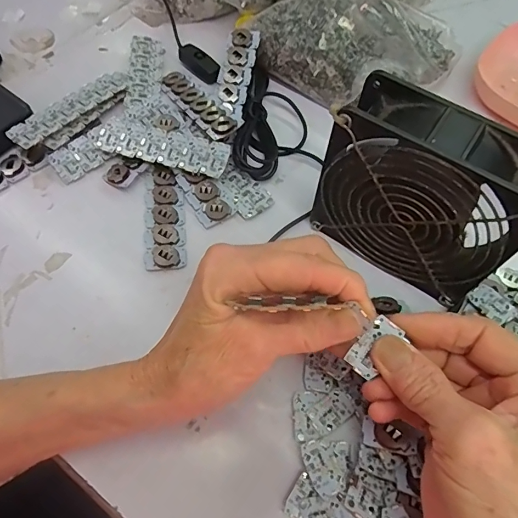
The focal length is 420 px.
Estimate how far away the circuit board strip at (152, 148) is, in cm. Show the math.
Opposite edges: (92, 130), (227, 162)
Real size ≈ 11.0 cm
Size in pixels = √((227 - 92)² + (162 - 130)²) = 139 px
Distance from the camera = focal length × real size / size in pixels = 420 × 11.0 / 139 = 33.2 cm
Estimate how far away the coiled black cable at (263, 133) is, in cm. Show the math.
Opposite edges: (260, 64), (260, 181)
Real size ≈ 10.1 cm
Size in pixels = 181 - 64 = 117 px
Distance from the camera = focal length × real size / size in pixels = 420 × 10.1 / 117 = 36.3 cm
